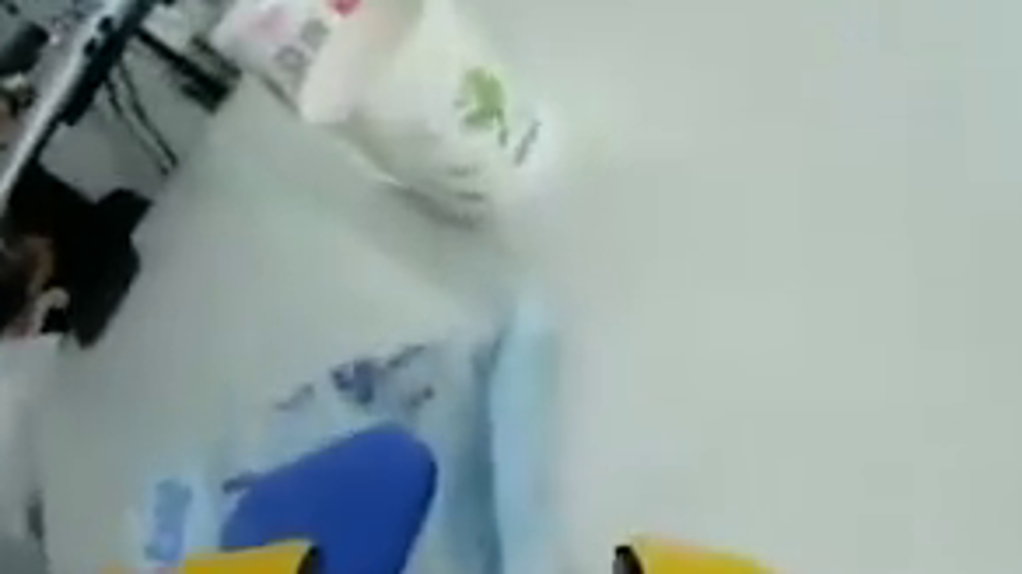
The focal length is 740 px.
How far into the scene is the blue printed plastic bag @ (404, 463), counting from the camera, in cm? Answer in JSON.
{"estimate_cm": 22.7}
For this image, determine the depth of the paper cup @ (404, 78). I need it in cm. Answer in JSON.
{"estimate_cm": 23.5}
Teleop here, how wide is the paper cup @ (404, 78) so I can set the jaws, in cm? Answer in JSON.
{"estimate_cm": 5.8}
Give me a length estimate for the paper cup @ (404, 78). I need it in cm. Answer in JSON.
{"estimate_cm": 9.8}
